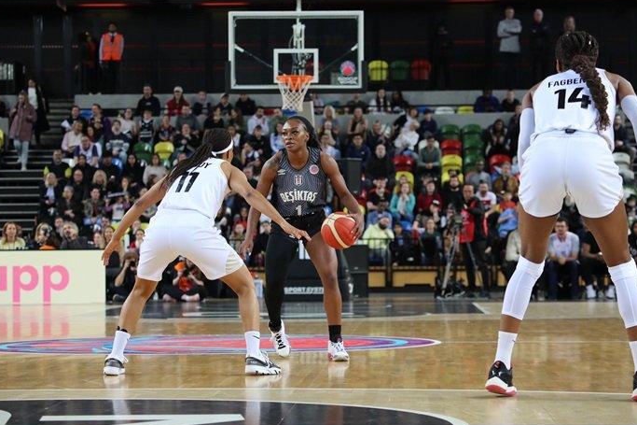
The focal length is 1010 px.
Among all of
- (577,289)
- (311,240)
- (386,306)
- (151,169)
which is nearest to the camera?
(311,240)

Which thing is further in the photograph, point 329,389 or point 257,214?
point 257,214

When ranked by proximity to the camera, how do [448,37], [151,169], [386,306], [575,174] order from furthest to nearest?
[448,37], [151,169], [386,306], [575,174]

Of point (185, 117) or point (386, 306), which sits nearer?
point (386, 306)

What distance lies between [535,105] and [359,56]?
530 inches

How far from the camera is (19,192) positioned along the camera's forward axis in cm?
2487

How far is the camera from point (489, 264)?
64.4 ft

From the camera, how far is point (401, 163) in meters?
22.8

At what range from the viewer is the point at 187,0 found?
2919 centimetres

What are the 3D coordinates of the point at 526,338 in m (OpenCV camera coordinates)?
(1.97, 1.19, 9.56)

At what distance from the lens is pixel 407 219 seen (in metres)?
20.8

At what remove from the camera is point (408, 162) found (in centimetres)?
2287

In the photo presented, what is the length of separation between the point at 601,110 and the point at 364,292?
12845 millimetres

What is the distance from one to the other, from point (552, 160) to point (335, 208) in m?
12.7

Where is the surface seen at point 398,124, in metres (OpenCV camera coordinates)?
(1.92, -2.10, 24.17)

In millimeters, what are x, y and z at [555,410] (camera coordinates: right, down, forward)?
(1198, 1000, 5106)

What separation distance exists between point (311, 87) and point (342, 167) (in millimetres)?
3654

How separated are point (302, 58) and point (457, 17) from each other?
1219cm

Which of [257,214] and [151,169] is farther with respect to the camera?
[151,169]

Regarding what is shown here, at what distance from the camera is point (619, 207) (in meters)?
5.63

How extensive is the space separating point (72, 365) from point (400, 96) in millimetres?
18919

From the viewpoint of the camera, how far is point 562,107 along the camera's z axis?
5.73 m

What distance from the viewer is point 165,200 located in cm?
696
